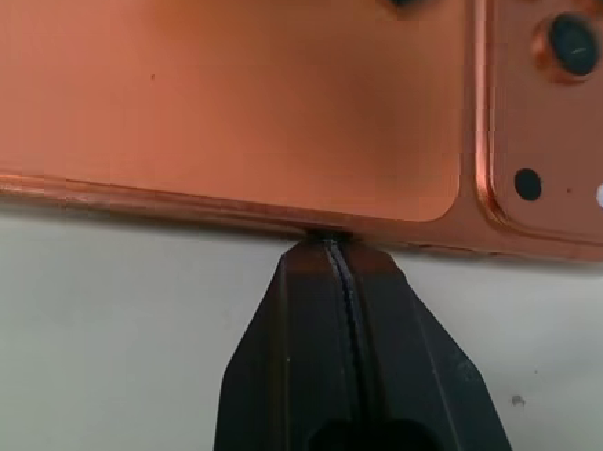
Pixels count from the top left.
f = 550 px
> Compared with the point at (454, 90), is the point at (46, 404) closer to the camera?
yes
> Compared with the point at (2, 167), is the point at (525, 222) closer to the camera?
no
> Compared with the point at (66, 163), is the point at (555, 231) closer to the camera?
no
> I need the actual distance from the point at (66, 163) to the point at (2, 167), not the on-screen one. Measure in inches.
0.4 inches
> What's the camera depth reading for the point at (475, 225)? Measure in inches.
4.1 inches
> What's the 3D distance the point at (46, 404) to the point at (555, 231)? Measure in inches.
3.9 inches
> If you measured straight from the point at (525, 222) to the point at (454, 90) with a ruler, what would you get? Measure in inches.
1.2 inches
